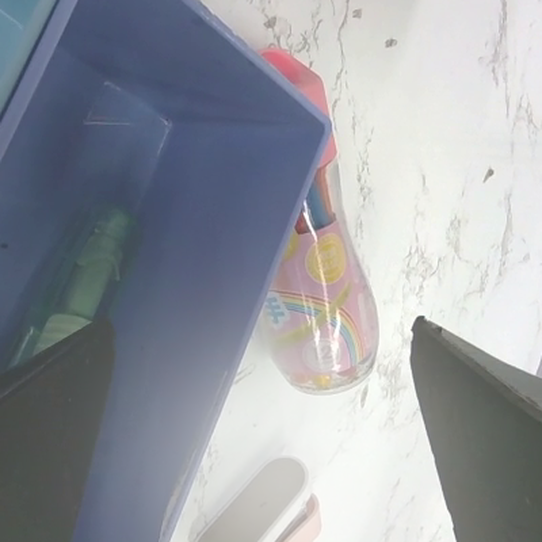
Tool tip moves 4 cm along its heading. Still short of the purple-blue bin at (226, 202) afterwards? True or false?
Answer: false
